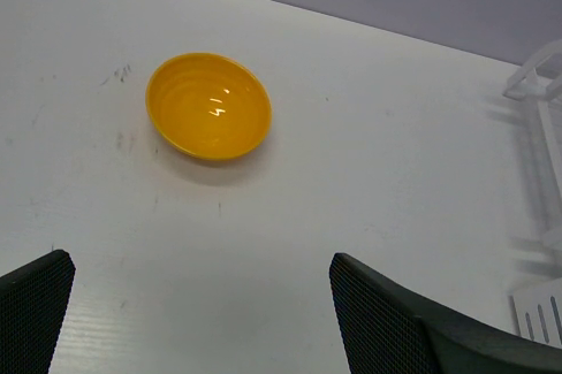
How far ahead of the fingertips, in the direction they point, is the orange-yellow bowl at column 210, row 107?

Roughly 307 millimeters

